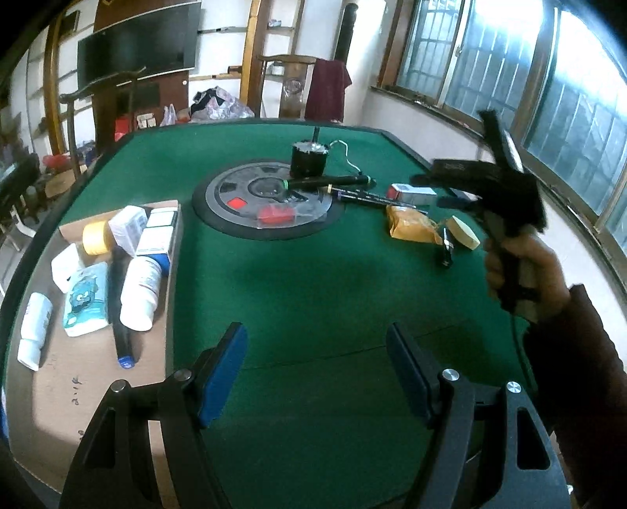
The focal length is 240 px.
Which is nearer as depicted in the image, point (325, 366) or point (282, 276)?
point (325, 366)

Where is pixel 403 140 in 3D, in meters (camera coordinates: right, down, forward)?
(0.637, -0.899, 1.471)

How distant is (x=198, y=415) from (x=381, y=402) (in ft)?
0.507

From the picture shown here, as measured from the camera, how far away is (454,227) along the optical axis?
1.019ft

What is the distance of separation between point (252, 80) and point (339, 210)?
6.544 ft

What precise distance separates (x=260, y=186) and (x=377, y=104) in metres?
1.876

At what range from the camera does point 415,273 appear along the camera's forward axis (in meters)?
0.271

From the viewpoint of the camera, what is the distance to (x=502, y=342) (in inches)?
8.55

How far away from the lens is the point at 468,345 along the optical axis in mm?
211

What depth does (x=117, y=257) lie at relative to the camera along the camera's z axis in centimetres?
19.9

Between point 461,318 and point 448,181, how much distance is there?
15.3 cm

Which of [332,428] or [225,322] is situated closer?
[332,428]

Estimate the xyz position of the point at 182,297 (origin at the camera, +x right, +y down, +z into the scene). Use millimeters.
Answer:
(-124, 29, 201)

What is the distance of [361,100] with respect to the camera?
1.648 metres

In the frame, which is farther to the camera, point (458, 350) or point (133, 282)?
point (458, 350)

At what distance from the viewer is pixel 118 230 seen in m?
0.190

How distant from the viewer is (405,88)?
1400 mm
